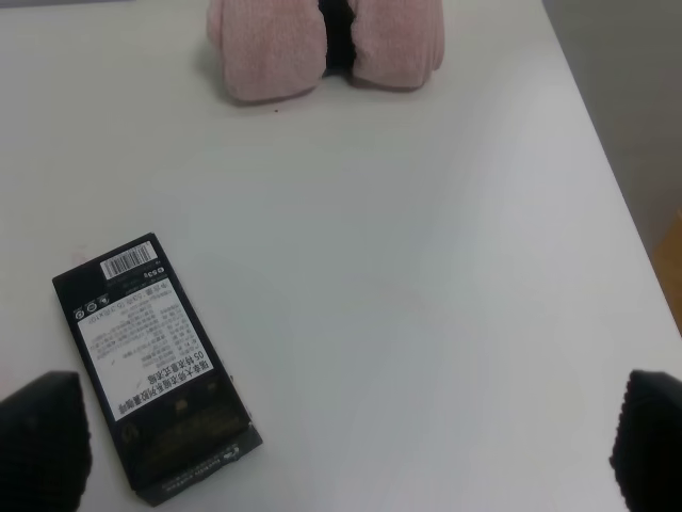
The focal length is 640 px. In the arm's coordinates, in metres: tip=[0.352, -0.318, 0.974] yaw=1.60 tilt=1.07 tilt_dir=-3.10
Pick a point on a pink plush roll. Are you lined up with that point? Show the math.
Pink plush roll: pixel (321, 42)
Where the gripper would land if lowered straight down: below the picture
Gap right in the picture ≈ -0.018 m
Gap up in the picture ≈ 0.372 m
Picture right, in the arm's axes = (cos(yaw), sin(yaw)) = (cos(1.60), sin(1.60)) = (-0.029, 1.000)
Picture up, in the arm's axes = (-sin(yaw), cos(yaw)) = (-1.000, -0.029)
Move = gap right × picture right + gap up × picture up = -0.018 × (-0.029, 1.000) + 0.372 × (-1.000, -0.029) = (-0.371, -0.029) m
Target = tip + move = (0.352, -0.318) + (-0.371, -0.029) = (-0.019, -0.347) m
Length of the move = √((-0.371)² + (-0.029)²) = 0.372 m
Lined up (within 0.02 m)? 0.372 ≥ 0.02, so no
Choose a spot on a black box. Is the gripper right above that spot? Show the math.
Black box: pixel (156, 363)
Where the gripper would land if lowered straight down: below the picture
Gap right in the picture ≈ -0.098 m
Gap up in the picture ≈ 0.109 m
Picture right, in the arm's axes = (cos(yaw), sin(yaw)) = (cos(1.60), sin(1.60)) = (-0.029, 1.000)
Picture up, in the arm's axes = (-sin(yaw), cos(yaw)) = (-1.000, -0.029)
Move = gap right × picture right + gap up × picture up = -0.098 × (-0.029, 1.000) + 0.109 × (-1.000, -0.029) = (-0.106, -0.101) m
Target = tip + move = (0.352, -0.318) + (-0.106, -0.101) = (0.246, -0.419) m
Length of the move = √((-0.106)² + (-0.101)²) = 0.146 m
Lined up (within 0.02 m)? 0.146 ≥ 0.02, so no
